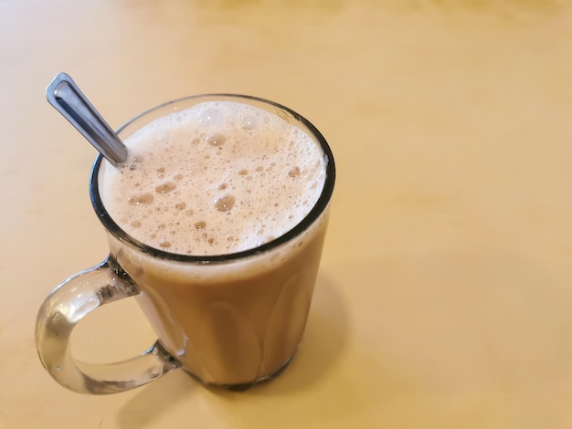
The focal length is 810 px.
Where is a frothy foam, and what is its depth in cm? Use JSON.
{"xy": [214, 179], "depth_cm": 29.2}
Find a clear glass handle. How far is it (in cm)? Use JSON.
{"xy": [65, 322], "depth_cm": 27.3}
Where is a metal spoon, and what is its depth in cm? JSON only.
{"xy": [85, 118], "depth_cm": 27.9}
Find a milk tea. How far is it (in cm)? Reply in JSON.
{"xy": [222, 216], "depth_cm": 27.8}
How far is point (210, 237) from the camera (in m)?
0.272
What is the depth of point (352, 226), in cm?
37.1
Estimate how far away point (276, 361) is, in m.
0.312
